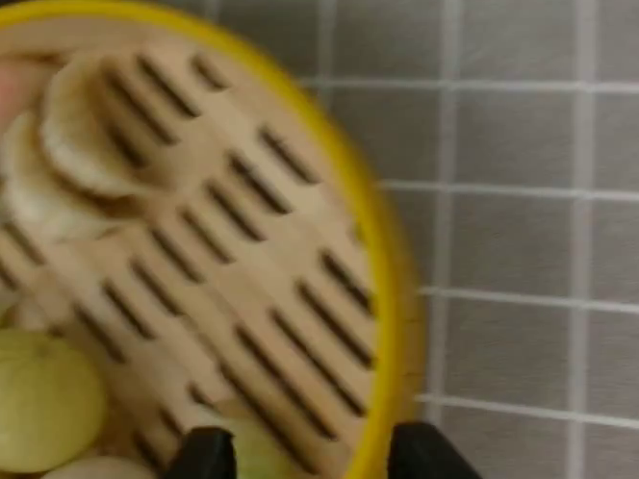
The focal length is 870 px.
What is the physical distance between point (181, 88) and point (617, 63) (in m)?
0.157

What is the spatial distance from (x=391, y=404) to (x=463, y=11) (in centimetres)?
15.6

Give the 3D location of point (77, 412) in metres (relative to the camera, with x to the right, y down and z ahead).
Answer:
(-0.080, 0.057, 0.285)

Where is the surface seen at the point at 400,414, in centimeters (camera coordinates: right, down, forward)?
(2.6, 5.5, 27.7)

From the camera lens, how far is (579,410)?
305mm

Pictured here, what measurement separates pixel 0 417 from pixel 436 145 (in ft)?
0.591

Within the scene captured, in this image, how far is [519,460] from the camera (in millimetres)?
308

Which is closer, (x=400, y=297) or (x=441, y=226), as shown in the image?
(x=400, y=297)

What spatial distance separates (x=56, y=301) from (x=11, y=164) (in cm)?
5.3

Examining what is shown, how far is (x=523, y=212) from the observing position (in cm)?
31.8

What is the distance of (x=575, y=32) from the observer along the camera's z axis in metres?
0.323

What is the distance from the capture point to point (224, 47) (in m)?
0.281

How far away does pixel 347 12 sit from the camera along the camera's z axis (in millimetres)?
343

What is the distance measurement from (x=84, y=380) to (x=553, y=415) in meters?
0.163

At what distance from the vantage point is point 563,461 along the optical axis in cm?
30.4

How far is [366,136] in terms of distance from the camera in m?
0.335

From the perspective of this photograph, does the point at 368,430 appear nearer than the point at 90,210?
Yes

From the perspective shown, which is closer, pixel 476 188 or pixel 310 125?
pixel 310 125

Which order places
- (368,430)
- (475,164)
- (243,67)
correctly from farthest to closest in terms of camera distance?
1. (475,164)
2. (243,67)
3. (368,430)

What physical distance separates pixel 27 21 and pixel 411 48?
140 millimetres

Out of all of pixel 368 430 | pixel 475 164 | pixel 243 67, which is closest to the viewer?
pixel 368 430

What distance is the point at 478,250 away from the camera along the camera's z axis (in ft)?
1.049

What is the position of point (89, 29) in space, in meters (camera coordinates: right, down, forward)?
(-0.082, -0.075, 0.310)
